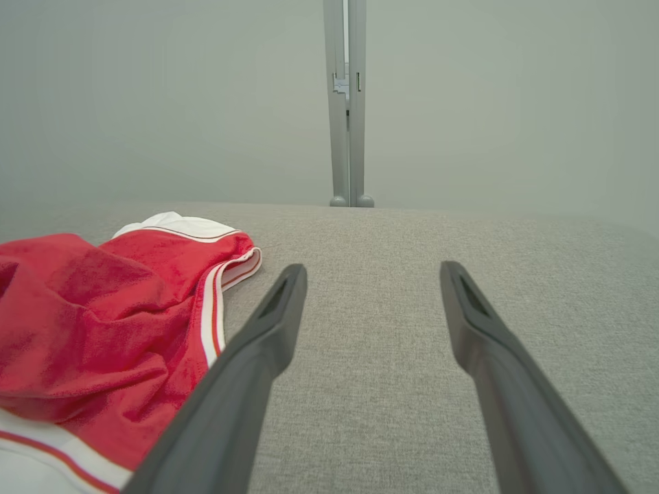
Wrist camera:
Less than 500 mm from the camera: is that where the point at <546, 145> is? no
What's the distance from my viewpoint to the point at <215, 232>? roughly 320 mm
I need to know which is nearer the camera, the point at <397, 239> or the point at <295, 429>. the point at <295, 429>
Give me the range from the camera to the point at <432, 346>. roughly 244 mm
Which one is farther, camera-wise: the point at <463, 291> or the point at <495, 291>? the point at <495, 291>
